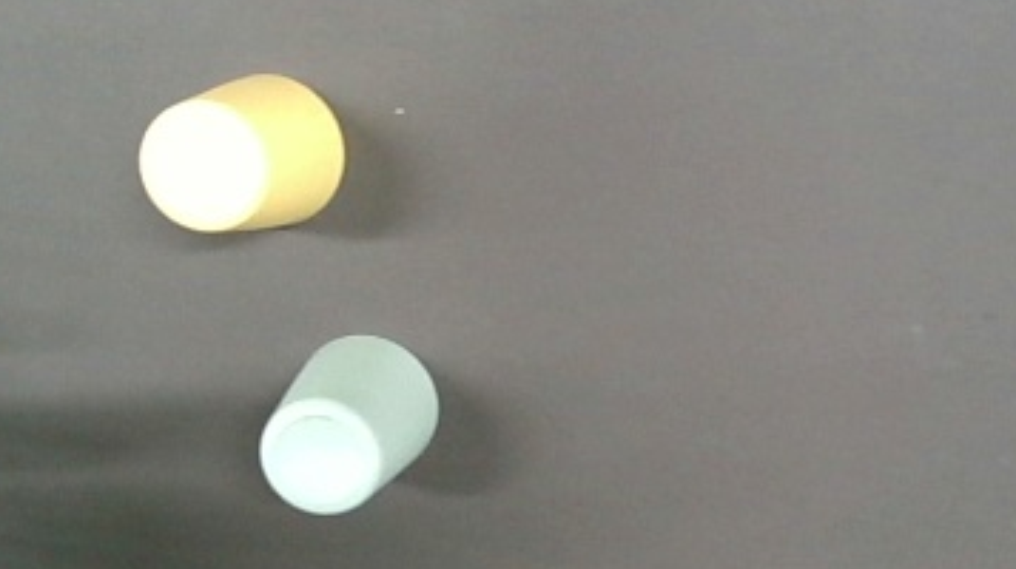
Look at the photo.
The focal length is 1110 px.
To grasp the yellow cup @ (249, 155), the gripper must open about 6.8 cm.
